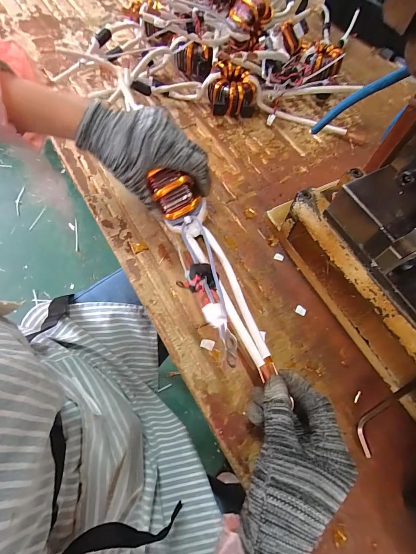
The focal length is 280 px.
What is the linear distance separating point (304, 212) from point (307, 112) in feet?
0.933

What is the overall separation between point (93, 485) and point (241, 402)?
17.0 centimetres

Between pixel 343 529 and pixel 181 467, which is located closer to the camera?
pixel 343 529

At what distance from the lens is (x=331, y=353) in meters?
0.305

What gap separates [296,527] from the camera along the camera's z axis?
0.182 meters

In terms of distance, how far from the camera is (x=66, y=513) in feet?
0.876

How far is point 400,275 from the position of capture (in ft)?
0.788

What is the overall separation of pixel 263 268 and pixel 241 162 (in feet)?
0.590

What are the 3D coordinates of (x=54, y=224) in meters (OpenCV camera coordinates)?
(-0.634, -0.218, 1.163)

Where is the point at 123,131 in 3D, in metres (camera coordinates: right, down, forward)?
(-0.081, -0.140, 0.267)

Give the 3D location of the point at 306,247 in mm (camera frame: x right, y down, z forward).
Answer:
(121, -36, 341)

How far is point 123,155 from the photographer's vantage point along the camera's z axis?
274 millimetres

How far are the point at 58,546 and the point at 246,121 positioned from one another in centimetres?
57.1

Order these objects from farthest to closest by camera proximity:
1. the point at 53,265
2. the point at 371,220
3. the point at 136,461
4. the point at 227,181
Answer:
the point at 53,265 → the point at 227,181 → the point at 136,461 → the point at 371,220

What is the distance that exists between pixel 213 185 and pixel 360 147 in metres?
0.247

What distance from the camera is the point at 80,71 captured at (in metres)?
0.477

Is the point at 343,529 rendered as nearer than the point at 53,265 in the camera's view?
Yes

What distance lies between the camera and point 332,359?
303 mm

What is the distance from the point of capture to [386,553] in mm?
233

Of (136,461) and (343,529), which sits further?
(136,461)

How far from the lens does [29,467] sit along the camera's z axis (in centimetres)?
18.1

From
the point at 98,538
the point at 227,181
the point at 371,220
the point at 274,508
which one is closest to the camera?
the point at 274,508

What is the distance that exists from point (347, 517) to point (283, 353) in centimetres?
14.4
